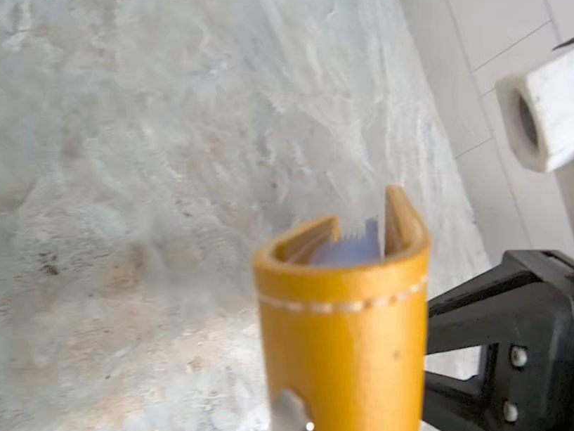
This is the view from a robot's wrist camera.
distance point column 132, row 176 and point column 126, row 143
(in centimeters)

1.9 centimeters

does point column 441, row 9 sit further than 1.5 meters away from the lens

nope

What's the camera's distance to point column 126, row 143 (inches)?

11.7 inches

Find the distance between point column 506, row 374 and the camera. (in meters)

0.160 meters

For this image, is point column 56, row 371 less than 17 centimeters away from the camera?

nope

